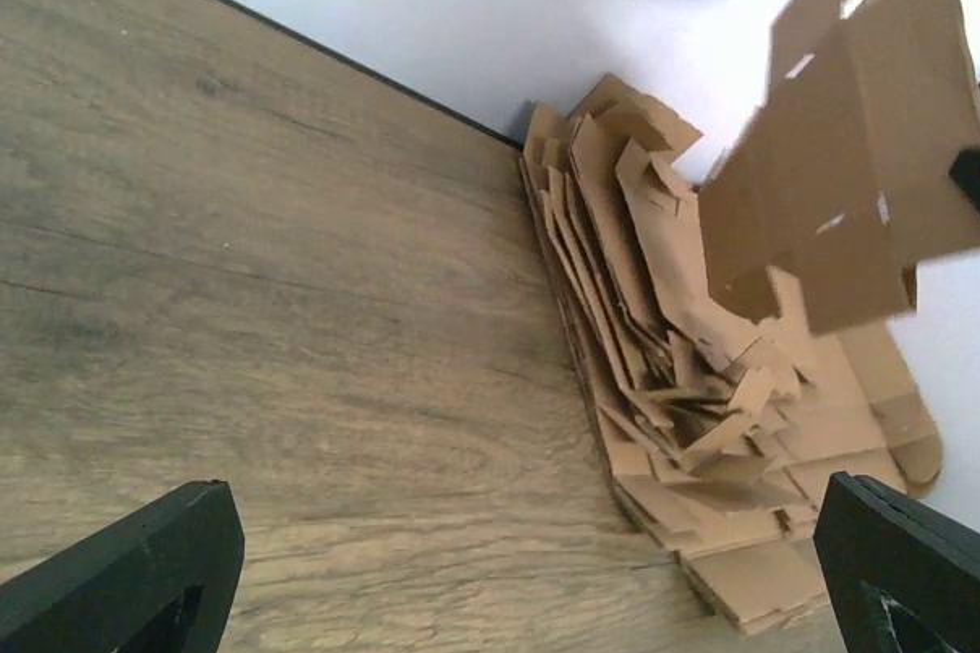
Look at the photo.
Is the paper box located at (833, 190) positioned to the left or right of the gripper in this frame? -> Looks like right.
Tell me how much farther the gripper must advance to line up with the paper box located at (833, 190). Report lengths in centimetres. -> About 27.6 cm.
